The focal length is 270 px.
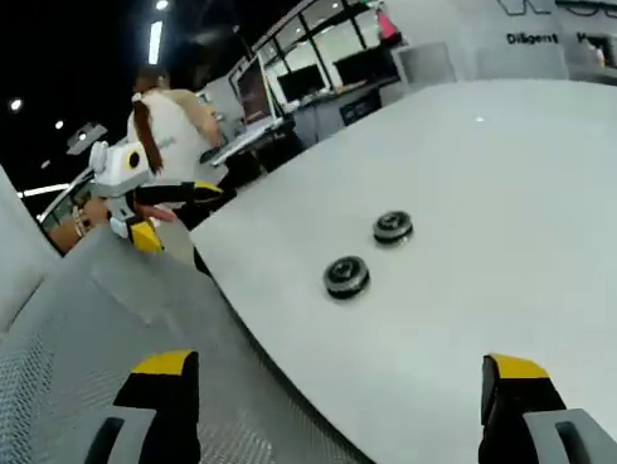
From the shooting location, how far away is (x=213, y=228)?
53.6 centimetres

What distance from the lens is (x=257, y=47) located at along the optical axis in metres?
4.001

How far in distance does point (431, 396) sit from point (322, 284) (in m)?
0.161

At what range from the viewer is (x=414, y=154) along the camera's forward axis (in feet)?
1.568

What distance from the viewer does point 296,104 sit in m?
2.601

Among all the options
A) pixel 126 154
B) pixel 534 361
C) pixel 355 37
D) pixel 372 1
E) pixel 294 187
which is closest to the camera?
pixel 534 361

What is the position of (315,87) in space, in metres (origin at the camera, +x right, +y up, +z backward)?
(0.040, 1.594, -2.649)

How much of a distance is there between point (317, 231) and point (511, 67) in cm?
125.9

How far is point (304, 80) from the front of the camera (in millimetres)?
2550

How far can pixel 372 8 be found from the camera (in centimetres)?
243.4

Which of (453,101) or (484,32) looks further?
(484,32)

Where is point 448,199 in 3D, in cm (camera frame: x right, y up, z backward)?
(18.3, 4.2, -31.2)

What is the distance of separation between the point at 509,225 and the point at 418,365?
0.611ft

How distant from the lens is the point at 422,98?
1.013 m

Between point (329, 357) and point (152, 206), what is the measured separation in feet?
1.089

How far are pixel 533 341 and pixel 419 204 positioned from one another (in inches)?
9.16

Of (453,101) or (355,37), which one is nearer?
(453,101)

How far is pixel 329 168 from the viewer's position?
1.889ft

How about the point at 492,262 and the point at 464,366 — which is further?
the point at 492,262

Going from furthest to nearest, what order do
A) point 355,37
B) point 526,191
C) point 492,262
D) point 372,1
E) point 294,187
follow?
point 355,37 → point 372,1 → point 294,187 → point 526,191 → point 492,262

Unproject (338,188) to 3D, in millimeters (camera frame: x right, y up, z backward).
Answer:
(52, 77, -467)

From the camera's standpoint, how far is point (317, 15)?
9.827ft

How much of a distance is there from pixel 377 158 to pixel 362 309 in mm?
386
